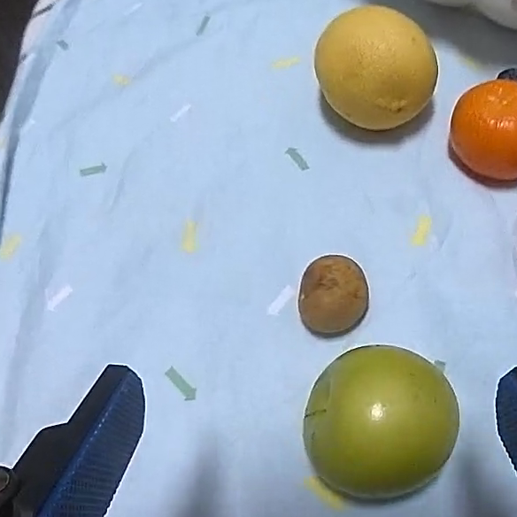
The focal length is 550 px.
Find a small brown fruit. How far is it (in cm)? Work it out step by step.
Location: (333, 293)
Edges: (328, 254), (337, 335)
Size in pixels = √((337 - 328)² + (335 - 254)²) = 81 px
Real size ≈ 2.9 cm
Depth = focal length × real size / size in pixels = 550 × 2.9 / 81 = 19.7 cm
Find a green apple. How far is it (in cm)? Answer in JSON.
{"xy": [380, 420], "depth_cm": 14.3}
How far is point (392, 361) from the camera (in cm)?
15.5
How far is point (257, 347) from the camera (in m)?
0.20
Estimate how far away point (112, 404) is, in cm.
9.0
